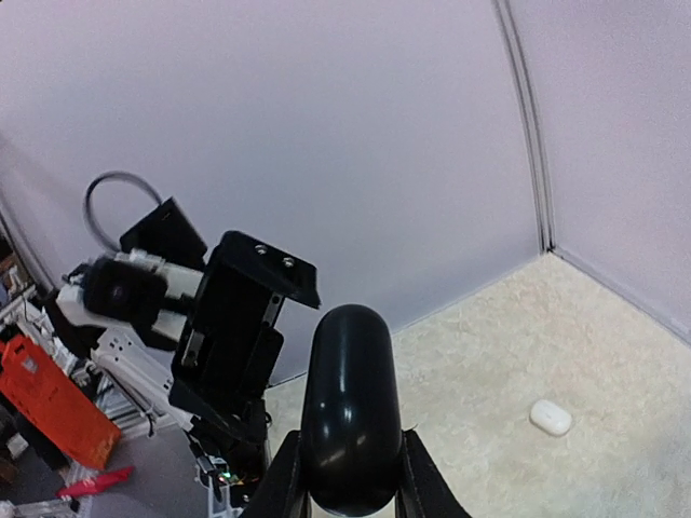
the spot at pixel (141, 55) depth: 46.9 centimetres
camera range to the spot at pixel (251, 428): 19.3 centimetres
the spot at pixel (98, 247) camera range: 57.4 centimetres
